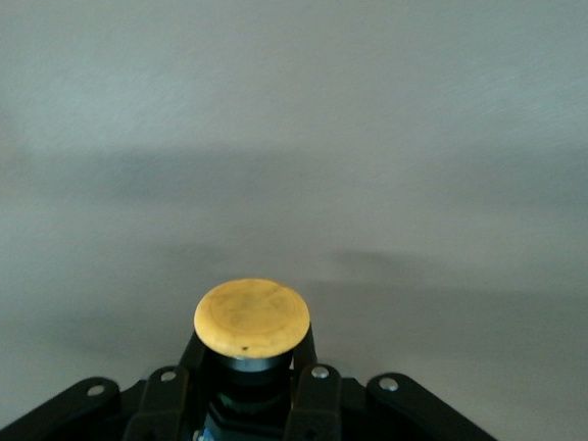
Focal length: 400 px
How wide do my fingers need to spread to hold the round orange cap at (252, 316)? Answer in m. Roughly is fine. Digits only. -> 0.04
